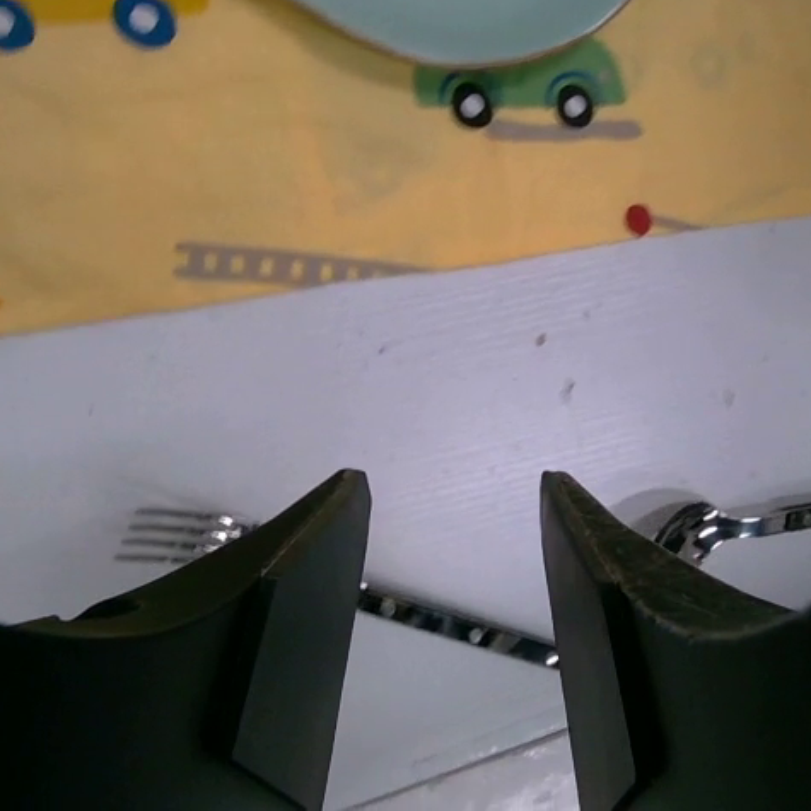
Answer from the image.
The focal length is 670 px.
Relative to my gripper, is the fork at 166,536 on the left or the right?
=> left
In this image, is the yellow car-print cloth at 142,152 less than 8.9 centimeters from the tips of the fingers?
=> no
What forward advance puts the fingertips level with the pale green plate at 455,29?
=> roughly 17.9 centimeters
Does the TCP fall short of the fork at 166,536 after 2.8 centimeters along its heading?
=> yes
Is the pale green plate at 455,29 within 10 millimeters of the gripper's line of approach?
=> no
